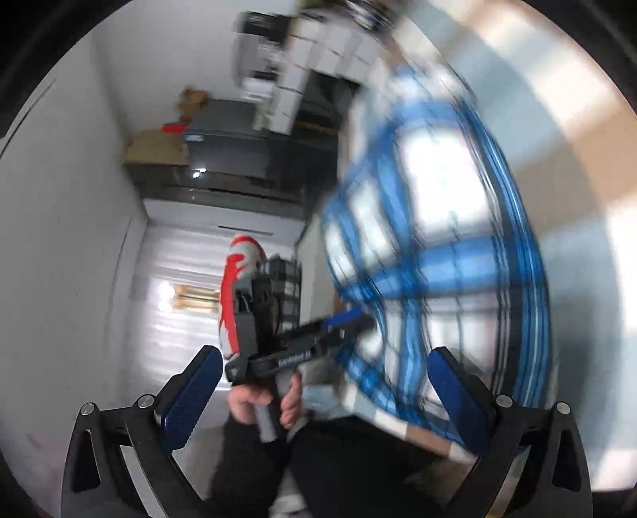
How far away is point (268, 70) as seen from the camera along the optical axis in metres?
1.074

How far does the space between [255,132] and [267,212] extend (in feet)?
3.188

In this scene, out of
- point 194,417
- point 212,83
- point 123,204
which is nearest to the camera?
point 194,417

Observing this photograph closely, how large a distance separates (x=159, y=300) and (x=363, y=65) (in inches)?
118.66

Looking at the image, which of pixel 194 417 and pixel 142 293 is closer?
pixel 194 417

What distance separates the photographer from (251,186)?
2050mm

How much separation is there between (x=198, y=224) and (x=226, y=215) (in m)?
0.459

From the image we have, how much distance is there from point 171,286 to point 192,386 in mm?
3027

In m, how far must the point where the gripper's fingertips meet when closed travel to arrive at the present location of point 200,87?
2.229

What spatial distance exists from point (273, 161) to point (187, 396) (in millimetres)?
1942

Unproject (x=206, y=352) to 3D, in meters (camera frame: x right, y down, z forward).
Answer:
(-0.053, 0.034, 0.098)

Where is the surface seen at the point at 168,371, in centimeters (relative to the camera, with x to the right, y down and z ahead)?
(-186.6, 112.6, 233.8)

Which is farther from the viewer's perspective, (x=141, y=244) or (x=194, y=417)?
(x=141, y=244)

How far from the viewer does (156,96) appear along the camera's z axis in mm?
1336

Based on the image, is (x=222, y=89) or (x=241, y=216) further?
(x=241, y=216)

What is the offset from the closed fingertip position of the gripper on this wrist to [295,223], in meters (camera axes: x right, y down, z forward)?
(-0.326, -0.578, 2.403)

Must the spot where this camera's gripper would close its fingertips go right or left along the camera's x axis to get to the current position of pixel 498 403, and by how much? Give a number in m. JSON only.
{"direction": "right", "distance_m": 0.069}

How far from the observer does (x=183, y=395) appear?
71 mm

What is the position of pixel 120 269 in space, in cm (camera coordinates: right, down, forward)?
(-237.0, -6.9, 213.4)

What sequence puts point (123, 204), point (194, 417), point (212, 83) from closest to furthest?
point (194, 417), point (212, 83), point (123, 204)

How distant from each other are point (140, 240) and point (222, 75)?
2.229 m

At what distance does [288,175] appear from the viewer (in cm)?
189.8

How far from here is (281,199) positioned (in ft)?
7.303

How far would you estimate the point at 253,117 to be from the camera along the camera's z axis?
1.545 meters

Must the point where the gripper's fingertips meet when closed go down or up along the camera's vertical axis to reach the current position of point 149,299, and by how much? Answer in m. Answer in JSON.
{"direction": "down", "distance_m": 0.252}

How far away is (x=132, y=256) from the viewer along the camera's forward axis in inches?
92.38

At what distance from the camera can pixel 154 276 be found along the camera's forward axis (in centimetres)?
247.6
